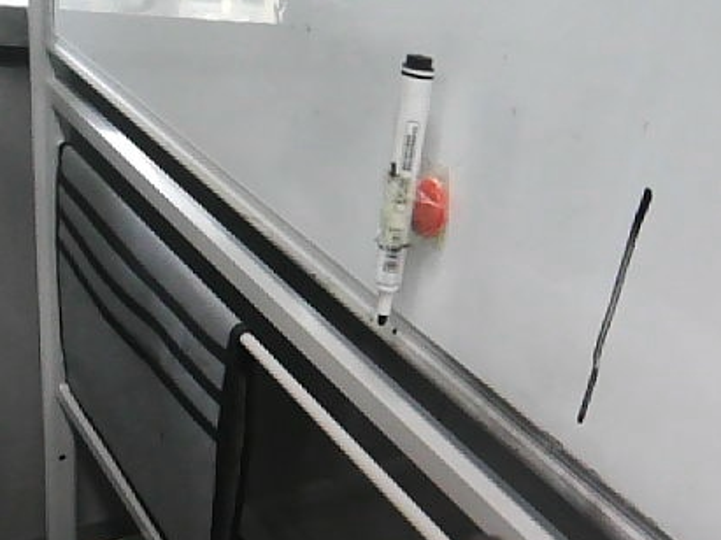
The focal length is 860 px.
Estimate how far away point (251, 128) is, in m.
0.572
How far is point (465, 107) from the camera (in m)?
0.403
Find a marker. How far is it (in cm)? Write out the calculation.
Location: (399, 197)
Opposite edges: (380, 325), (420, 54)
Size in pixels = √((420 − 380)² + (325 − 54)²) = 274 px
Real size ≈ 13.8 cm
Depth = focal length × real size ÷ size in pixels = 860 × 13.8 ÷ 274 = 43.3 cm
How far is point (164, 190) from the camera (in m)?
0.692
